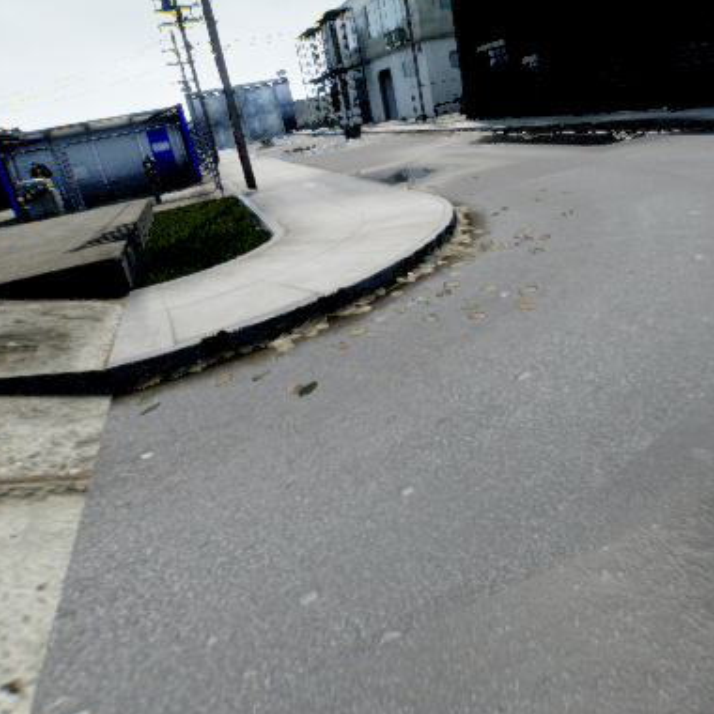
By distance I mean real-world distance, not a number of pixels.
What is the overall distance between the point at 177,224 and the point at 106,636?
37.9 ft

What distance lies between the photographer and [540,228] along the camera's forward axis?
7883 mm

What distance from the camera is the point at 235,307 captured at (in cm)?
657

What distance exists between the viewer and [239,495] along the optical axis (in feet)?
12.0

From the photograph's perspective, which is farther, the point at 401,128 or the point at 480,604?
the point at 401,128

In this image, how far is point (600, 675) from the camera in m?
2.14

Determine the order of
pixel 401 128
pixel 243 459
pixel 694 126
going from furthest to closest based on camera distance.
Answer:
1. pixel 401 128
2. pixel 694 126
3. pixel 243 459

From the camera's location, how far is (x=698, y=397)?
11.5 ft

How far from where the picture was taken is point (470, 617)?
2.49 metres

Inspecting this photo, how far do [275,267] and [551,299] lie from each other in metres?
3.84

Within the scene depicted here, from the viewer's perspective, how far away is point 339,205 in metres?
11.7

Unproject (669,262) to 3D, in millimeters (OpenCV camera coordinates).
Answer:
(3121, -954, 5696)

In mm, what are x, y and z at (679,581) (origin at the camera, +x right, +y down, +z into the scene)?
(1301, 891, 2396)

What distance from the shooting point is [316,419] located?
4290 millimetres

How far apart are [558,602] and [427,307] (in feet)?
12.4

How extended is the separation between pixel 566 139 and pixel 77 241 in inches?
509

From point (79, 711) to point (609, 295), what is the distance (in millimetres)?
4706

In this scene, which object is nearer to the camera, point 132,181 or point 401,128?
point 132,181

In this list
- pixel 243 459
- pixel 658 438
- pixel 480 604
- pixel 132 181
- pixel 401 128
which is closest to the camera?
pixel 480 604

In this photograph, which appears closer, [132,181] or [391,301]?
[391,301]

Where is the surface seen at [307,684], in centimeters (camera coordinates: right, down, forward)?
(-17, 123, 240)

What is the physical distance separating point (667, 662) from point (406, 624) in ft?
3.19

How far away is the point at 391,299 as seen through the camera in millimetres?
6376
